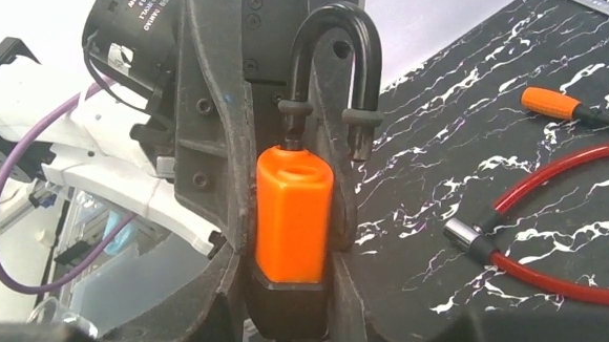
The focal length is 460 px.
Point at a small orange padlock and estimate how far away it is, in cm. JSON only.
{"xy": [296, 176], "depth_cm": 11.0}
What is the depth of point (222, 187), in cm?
16.8
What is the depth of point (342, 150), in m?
0.140
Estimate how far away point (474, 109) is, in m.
0.588
